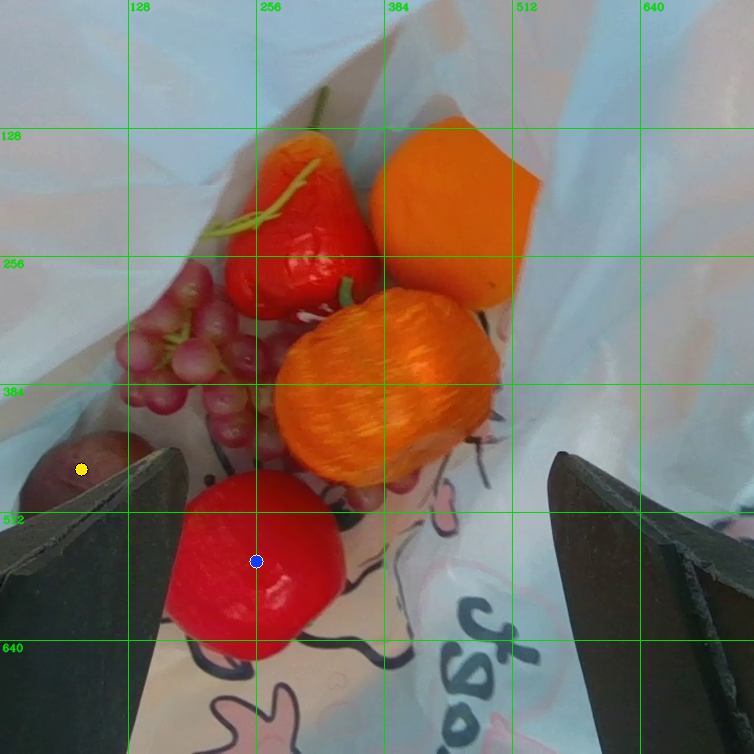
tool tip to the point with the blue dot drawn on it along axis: 3.2cm
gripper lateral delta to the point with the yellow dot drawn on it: left by 11.4cm
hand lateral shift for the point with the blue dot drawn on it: left by 4.3cm
